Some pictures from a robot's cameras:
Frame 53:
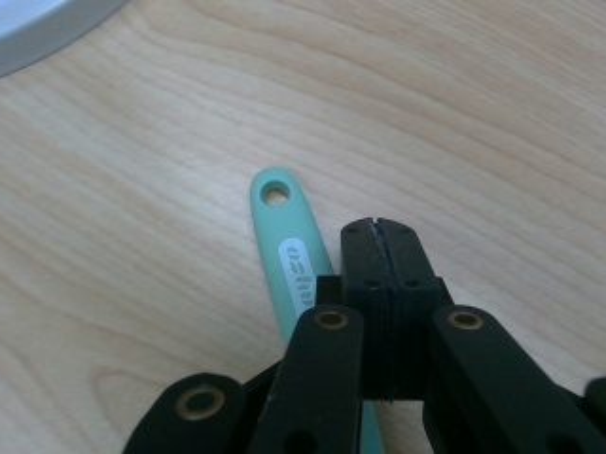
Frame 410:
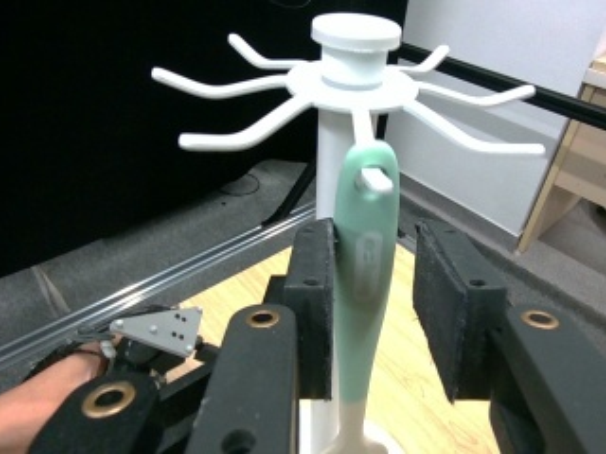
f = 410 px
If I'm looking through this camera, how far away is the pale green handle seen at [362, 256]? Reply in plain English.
The pale green handle seen at [362, 256] is at a depth of 4.0 inches.
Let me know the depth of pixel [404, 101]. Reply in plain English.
The distance from the camera to pixel [404, 101] is 4.4 inches.
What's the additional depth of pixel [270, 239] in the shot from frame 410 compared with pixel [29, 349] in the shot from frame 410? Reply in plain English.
The depth of pixel [270, 239] in the shot from frame 410 exceeds that of pixel [29, 349] in the shot from frame 410 by 13.1 inches.
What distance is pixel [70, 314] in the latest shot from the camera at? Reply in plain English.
Pixel [70, 314] in the latest shot is at a depth of 52.9 inches.
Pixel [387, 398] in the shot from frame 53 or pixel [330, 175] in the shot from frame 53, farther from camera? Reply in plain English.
Of pixel [387, 398] in the shot from frame 53 and pixel [330, 175] in the shot from frame 53, the one farther from the camera is pixel [330, 175] in the shot from frame 53.
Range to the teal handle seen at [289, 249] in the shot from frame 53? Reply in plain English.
From the lens, the teal handle seen at [289, 249] in the shot from frame 53 is about 4.4 inches away.
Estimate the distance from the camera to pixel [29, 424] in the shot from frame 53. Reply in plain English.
The camera is separated from pixel [29, 424] in the shot from frame 53 by 4.2 inches.
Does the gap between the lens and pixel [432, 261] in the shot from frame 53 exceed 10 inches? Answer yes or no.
no
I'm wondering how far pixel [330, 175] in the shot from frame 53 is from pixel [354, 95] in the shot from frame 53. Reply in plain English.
Pixel [354, 95] in the shot from frame 53 and pixel [330, 175] in the shot from frame 53 are 1.1 inches apart.
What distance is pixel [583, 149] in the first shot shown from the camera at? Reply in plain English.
As far as I can tell, pixel [583, 149] in the first shot shown is 4.8 inches from the camera.
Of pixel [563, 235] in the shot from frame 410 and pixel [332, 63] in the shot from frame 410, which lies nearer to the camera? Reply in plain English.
Of pixel [563, 235] in the shot from frame 410 and pixel [332, 63] in the shot from frame 410, the camera is closer to pixel [332, 63] in the shot from frame 410.
